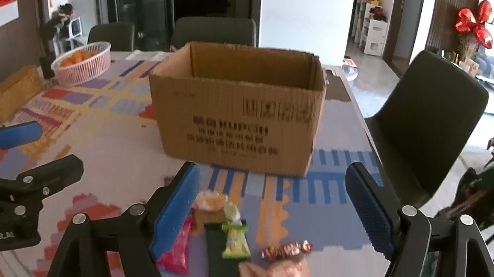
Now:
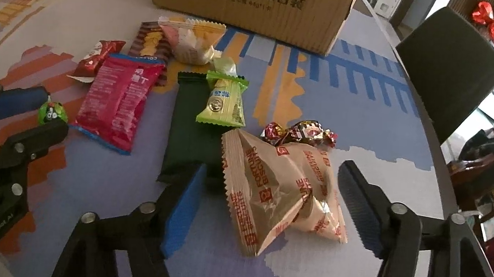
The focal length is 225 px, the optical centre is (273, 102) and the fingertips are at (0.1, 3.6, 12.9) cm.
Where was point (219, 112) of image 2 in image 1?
[234, 250]
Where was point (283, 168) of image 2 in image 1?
out of view
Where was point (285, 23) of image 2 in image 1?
[268, 164]
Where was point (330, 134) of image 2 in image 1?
[306, 245]
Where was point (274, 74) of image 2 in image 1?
[267, 205]
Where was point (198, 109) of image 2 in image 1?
[222, 249]
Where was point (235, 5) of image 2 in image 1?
[228, 156]
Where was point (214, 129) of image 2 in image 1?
[233, 258]
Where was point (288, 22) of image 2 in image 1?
[270, 163]
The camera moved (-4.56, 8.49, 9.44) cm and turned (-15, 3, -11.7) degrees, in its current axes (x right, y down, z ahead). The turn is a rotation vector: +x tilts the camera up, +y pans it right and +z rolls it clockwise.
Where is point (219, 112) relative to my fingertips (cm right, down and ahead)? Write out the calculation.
In image 1: (234, 250)
Lens distortion: too large to triangulate
Depth: about 13.5 cm
Right of the camera = (x - centre x) * depth / focal length = (219 - 273) * 13.5 / 225 = -3.2 cm
Down from the camera = (y - centre y) * depth / focal length = (112 - 102) * 13.5 / 225 = 0.6 cm
Offset = (right, down, depth) - fingertips = (-3.2, 0.6, 13.5) - (0.1, 3.6, 12.9) = (-3.3, -3.0, 0.6) cm
Would the fingertips close on that exact spot? no
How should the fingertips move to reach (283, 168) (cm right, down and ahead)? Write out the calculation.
In image 1: out of view, so can't triangulate
Depth: about 10.2 cm
Right of the camera = (x - centre x) * depth / focal length = (283 - 273) * 10.2 / 225 = 0.5 cm
Down from the camera = (y - centre y) * depth / focal length = (168 - 102) * 10.2 / 225 = 3.0 cm
Offset = (right, down, depth) - fingertips = (0.5, 3.0, 10.2) - (0.1, 3.6, 12.9) = (0.4, -0.6, -2.7) cm
Would the fingertips close on that exact spot? maybe
